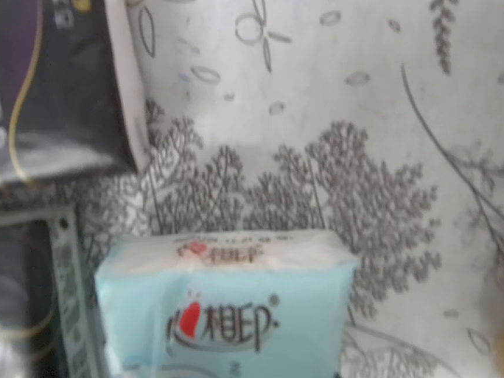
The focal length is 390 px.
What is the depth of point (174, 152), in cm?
10.1
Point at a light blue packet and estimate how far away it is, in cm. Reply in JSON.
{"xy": [221, 310], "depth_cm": 7.5}
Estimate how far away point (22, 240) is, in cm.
8.2
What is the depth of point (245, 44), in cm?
9.7
